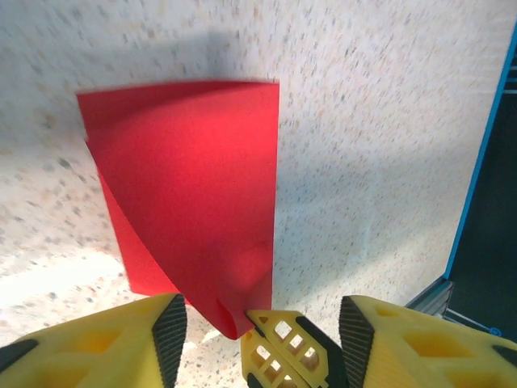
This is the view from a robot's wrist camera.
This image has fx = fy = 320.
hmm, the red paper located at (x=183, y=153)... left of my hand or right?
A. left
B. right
A
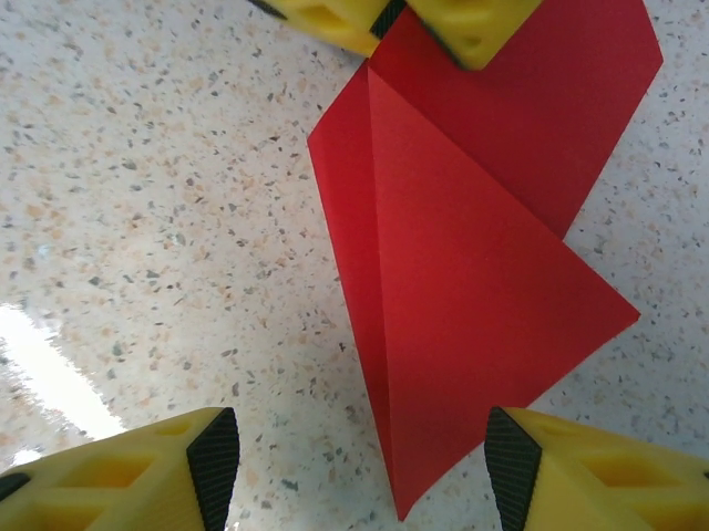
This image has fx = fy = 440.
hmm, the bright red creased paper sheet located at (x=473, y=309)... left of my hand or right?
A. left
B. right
B
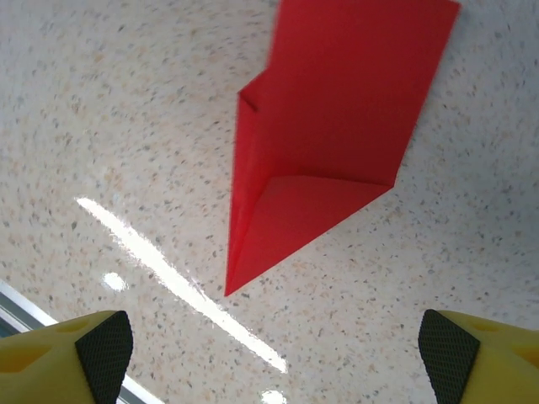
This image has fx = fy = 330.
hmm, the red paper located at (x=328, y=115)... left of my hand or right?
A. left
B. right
B
